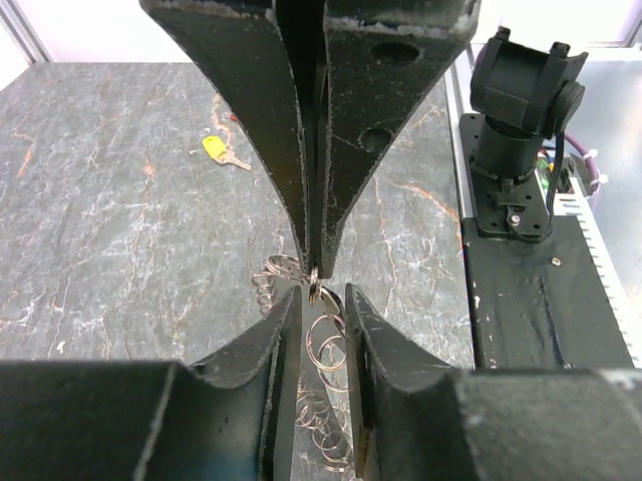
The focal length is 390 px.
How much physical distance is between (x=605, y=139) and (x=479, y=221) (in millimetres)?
226

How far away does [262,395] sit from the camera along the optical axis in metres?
0.077

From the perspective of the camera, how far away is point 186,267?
38.6 centimetres

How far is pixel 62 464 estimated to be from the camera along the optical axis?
0.029 metres

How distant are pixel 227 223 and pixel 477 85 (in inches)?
10.95

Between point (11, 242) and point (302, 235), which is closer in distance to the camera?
point (302, 235)

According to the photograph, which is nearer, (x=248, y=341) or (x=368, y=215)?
(x=248, y=341)

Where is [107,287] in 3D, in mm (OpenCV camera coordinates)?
(-211, 44, 376)

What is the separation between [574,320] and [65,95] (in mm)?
737

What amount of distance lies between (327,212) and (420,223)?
297 mm

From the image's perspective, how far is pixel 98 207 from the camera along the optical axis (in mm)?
445

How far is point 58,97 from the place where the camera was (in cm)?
60.5

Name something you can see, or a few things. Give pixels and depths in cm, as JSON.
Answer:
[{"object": "yellow-headed key", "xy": [214, 148], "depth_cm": 49.8}]

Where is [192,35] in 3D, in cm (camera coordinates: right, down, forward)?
(-2.3, -3.4, 6.5)

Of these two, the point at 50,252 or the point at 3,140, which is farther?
the point at 3,140

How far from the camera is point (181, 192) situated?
45.3cm

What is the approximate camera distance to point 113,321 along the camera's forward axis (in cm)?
35.2

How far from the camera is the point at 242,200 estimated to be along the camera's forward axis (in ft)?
1.441
